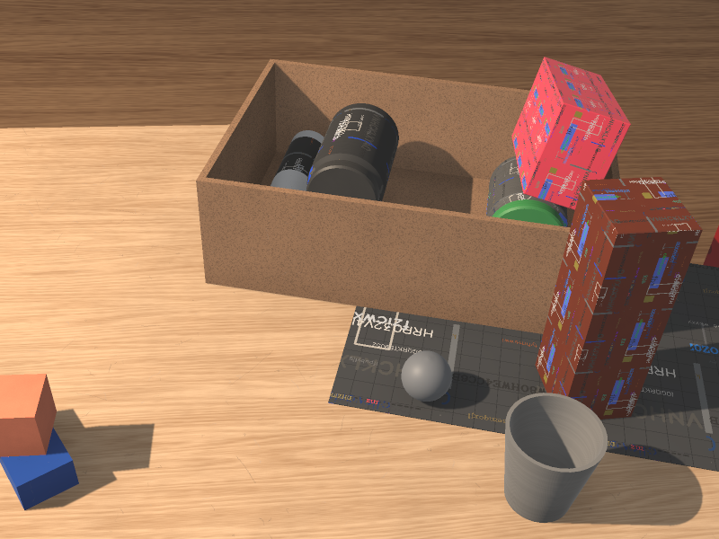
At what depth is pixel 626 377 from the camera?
668mm

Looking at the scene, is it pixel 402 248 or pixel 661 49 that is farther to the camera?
pixel 661 49

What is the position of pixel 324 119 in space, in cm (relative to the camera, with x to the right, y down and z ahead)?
(-4.1, -17.6, 96.5)

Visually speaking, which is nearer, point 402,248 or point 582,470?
point 582,470

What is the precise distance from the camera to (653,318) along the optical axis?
628 mm

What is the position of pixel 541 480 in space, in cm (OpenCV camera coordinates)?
(12.7, 14.7, 57.5)

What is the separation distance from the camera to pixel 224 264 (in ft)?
2.604

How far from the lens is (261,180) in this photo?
3.112ft

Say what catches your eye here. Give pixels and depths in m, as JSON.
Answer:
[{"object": "box", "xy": [566, 133], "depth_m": 0.726}, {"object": "jar", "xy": [356, 154], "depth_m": 0.810}]

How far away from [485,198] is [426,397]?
335 millimetres

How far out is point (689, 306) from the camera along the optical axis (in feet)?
2.687

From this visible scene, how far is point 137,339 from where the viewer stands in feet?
2.458

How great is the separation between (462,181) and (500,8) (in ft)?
8.705

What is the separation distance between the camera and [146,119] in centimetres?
255.3

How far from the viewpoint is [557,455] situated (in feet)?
2.098

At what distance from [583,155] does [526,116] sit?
13.5 cm

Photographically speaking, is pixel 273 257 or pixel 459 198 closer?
pixel 273 257

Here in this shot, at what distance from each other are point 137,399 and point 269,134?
0.382 metres
